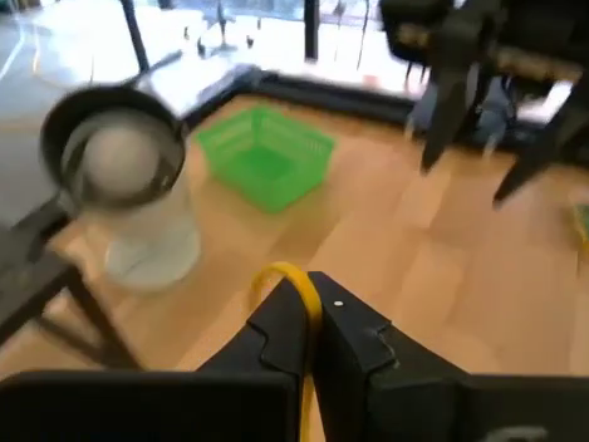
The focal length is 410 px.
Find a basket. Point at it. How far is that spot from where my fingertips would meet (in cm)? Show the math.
Where the fingertips would meet: at (302, 291), depth ~ 11.0 cm
Basket: at (268, 153), depth ~ 57.1 cm
Ahead = object depth - fingertip depth = 57.1 - 11.0 = 46.1 cm
Right of the fingertips ~ -0.6 cm
Down from the fingertips ~ -11.2 cm
Straight-line distance = sqrt(ahead**2 + right**2 + down**2) = sqrt(46.1**2 + (-0.6)**2 + (-11.2)**2) = 47.4 cm
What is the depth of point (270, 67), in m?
0.754
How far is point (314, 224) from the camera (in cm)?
46.9
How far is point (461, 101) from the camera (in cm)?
22.9
